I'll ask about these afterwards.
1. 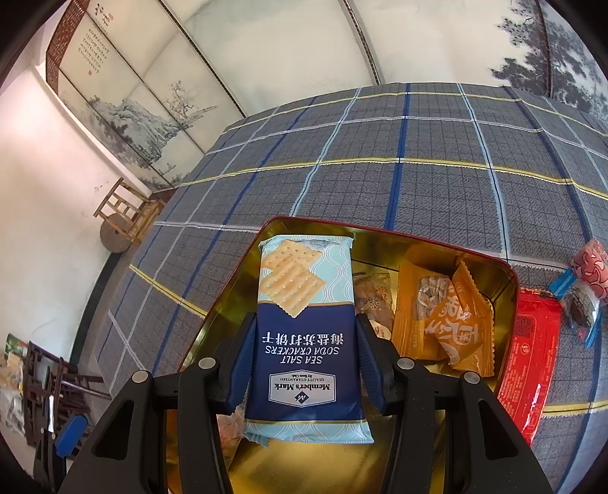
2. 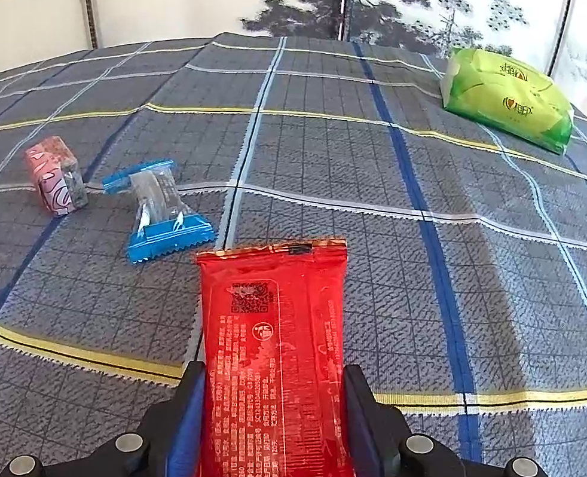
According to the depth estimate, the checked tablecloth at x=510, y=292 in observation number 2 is 16.1 cm from the camera.
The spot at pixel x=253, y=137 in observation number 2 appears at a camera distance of 24.9 cm.
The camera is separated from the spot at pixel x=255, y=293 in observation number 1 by 18.2 cm.
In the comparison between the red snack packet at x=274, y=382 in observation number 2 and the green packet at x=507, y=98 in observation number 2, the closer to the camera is the red snack packet.
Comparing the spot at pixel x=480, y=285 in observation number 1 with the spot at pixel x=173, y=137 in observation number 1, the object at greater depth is the spot at pixel x=173, y=137 in observation number 1.
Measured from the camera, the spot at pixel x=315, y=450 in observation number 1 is 11.9 cm away.
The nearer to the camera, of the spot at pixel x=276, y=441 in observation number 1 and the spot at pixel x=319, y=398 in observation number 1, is the spot at pixel x=319, y=398 in observation number 1.
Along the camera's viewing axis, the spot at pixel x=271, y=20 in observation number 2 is 59.6 cm out.
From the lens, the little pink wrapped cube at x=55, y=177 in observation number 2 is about 16.7 cm away.
